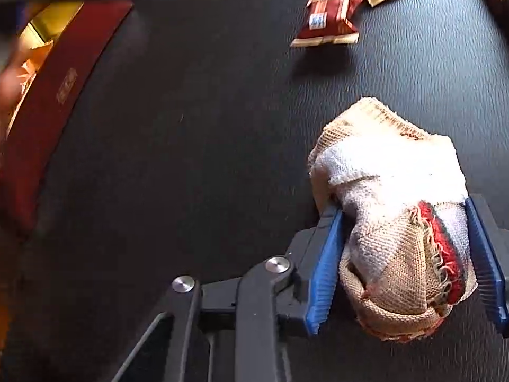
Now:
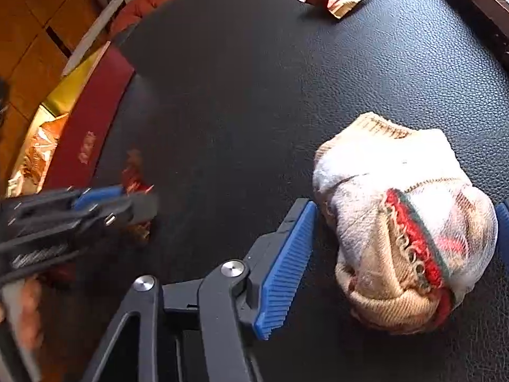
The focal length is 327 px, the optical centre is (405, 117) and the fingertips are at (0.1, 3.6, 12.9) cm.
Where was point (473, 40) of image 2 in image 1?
out of view
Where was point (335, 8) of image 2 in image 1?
out of view
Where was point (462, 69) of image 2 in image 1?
[503, 104]
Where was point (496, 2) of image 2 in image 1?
out of view
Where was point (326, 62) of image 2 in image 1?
[354, 52]
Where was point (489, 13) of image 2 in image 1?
out of view
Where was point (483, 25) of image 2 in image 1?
out of view
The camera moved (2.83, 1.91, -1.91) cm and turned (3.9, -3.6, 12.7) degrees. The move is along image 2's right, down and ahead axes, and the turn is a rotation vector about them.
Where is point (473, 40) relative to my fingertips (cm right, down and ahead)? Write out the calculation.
Same point in image 1: out of view, so can't triangulate
Estimated depth ≈ 20.0 cm
Right of the camera ≈ 4.3 cm
Down from the camera ≈ -4.9 cm
Offset = (right, down, depth) - fingertips = (4.3, -4.9, 20.0) - (0.1, 3.6, 12.9) = (4.2, -8.5, 7.1) cm
Is that point where the fingertips would close? no
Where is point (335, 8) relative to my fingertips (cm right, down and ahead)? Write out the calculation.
Same point in image 1: out of view, so can't triangulate
Estimated depth ≈ 24.1 cm
Right of the camera ≈ -5.4 cm
Down from the camera ≈ -8.5 cm
Offset = (right, down, depth) - fingertips = (-5.4, -8.5, 24.1) - (0.1, 3.6, 12.9) = (-5.5, -12.1, 11.2) cm
Is that point where the fingertips would close? no
